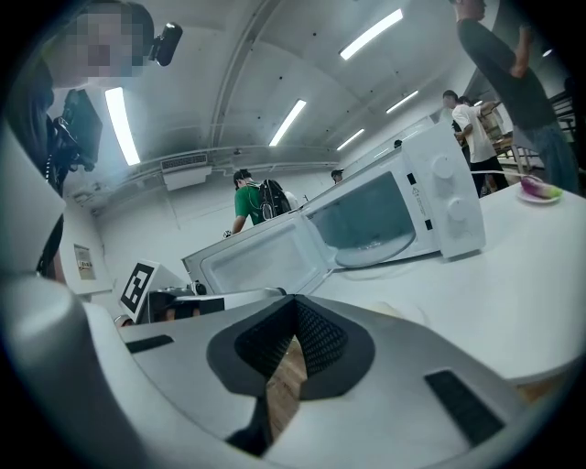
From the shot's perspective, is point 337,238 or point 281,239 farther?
point 337,238

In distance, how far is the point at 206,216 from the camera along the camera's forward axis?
277.1 centimetres

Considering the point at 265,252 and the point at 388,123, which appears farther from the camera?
the point at 388,123

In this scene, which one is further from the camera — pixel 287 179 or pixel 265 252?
pixel 287 179

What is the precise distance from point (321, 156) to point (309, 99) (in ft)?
8.471

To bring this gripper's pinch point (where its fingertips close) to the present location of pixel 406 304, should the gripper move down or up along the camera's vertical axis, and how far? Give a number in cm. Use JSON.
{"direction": "down", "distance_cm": 8.2}

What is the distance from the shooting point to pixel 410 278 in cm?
23.1

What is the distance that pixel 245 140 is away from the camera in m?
3.206

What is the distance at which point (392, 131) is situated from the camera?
384.1cm

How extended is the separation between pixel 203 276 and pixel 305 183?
4.659 meters

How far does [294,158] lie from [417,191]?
4.729m

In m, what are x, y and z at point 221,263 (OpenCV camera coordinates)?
(-0.164, 0.083, 0.284)

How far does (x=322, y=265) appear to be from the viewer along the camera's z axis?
0.441 metres

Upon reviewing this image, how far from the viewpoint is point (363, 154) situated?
4.953m

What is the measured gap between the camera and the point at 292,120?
2.557 metres

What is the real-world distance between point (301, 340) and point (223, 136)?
3787 millimetres

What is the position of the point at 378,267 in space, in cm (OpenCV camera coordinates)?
(23.6, 11.5, 33.9)

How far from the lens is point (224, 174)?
3.058 m

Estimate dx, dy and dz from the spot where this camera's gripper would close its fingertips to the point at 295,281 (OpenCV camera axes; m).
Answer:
(0.011, 0.104, 0.271)

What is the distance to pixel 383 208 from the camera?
49.2 cm

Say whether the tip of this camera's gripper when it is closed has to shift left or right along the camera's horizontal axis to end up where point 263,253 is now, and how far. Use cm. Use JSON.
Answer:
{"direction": "left", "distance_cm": 7.3}

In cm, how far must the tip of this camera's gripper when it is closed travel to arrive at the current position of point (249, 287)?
24.5

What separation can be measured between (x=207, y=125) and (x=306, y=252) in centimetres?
319.4

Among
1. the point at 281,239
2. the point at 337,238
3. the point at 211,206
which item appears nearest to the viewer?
the point at 281,239

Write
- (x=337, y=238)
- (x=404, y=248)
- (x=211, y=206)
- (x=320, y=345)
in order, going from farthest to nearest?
(x=211, y=206) → (x=337, y=238) → (x=404, y=248) → (x=320, y=345)

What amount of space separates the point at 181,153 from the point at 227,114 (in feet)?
3.974

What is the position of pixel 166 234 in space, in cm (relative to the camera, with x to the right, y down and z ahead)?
(-259.7, 17.1, 220.9)
